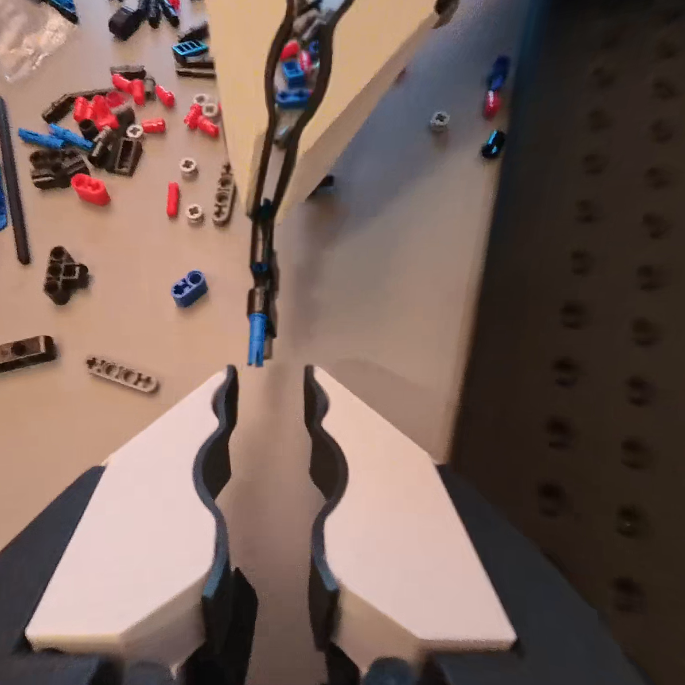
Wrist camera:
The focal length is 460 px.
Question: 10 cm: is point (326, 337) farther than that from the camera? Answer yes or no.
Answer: yes

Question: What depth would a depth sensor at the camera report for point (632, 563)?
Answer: 14.2 cm

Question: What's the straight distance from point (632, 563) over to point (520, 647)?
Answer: 10.5 cm

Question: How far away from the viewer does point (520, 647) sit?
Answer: 6.0 cm

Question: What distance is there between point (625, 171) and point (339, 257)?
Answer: 10.9 cm

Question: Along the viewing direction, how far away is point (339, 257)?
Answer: 20.3 cm

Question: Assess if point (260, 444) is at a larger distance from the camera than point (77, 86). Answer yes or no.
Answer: no

